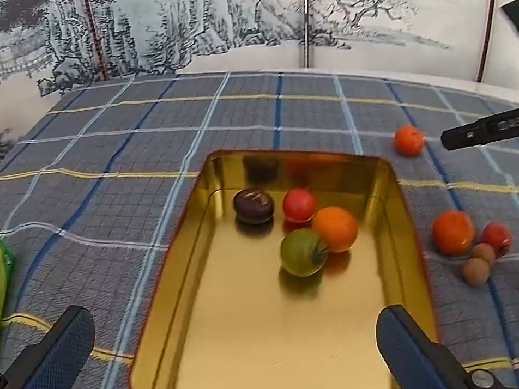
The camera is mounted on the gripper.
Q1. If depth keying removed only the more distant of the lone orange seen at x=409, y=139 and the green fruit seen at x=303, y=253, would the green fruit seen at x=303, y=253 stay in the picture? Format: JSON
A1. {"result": "yes"}

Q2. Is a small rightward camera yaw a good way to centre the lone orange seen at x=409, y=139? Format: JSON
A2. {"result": "yes"}

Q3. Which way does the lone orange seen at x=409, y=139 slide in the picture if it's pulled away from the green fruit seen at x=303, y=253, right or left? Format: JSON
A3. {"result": "right"}

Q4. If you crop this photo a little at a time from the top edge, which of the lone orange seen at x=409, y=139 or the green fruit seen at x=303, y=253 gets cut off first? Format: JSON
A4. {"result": "the lone orange"}

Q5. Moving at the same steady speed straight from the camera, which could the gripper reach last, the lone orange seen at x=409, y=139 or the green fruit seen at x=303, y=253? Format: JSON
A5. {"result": "the lone orange"}

